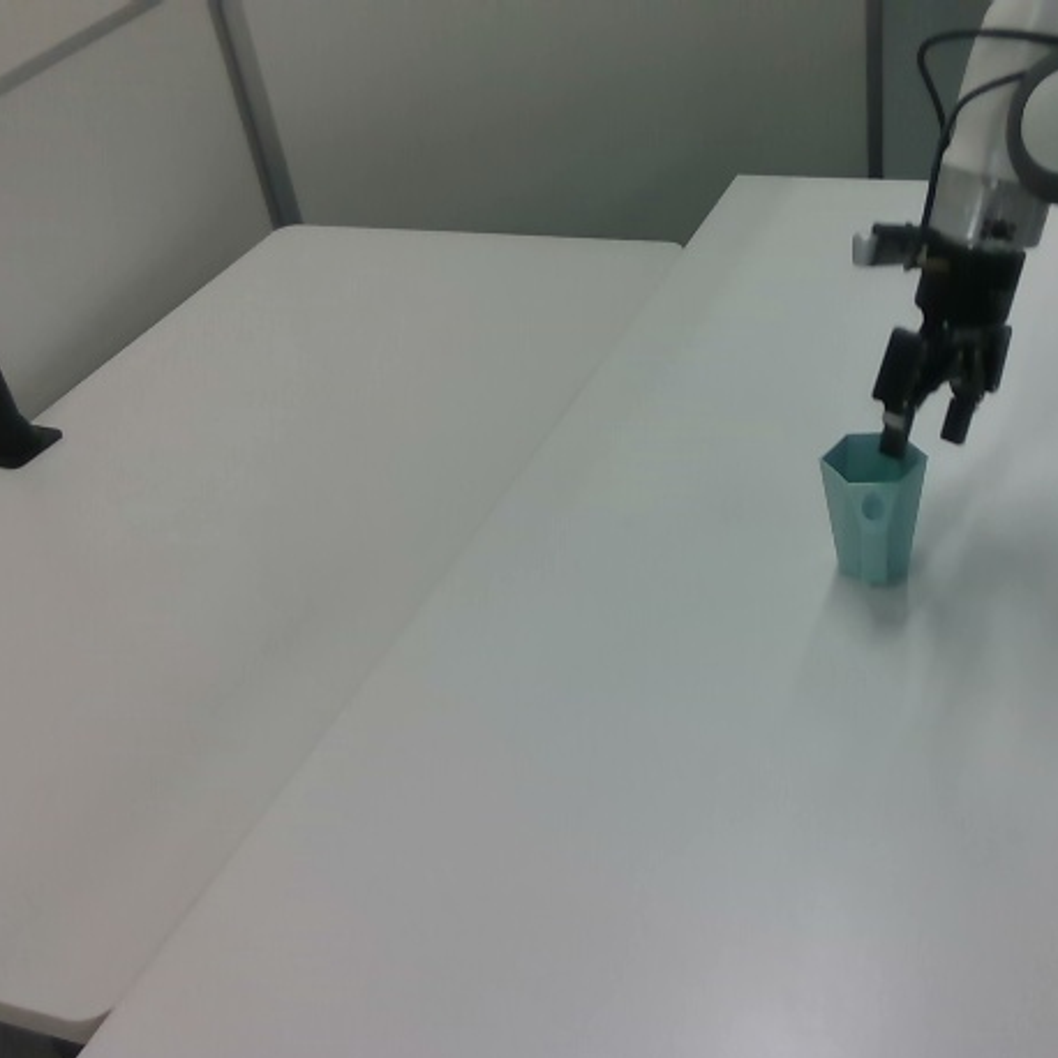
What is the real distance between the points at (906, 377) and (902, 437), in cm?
5.7
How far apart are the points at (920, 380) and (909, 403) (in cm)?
2.1
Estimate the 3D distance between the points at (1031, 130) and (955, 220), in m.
0.138
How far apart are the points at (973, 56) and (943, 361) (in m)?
0.223
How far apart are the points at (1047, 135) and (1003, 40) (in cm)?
13.4
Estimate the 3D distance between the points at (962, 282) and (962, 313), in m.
0.023
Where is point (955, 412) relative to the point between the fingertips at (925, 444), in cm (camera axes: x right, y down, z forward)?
3.0, -2.9, 2.4
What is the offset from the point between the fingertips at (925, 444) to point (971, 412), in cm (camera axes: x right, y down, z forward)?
4.1, -2.8, 1.4
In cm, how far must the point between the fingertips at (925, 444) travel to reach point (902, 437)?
5.1
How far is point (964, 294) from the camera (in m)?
1.068
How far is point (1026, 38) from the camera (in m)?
0.995
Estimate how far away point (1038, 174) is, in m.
0.929
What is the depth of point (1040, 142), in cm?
91.4
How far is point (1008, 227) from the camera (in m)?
1.042
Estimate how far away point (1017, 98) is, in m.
0.933
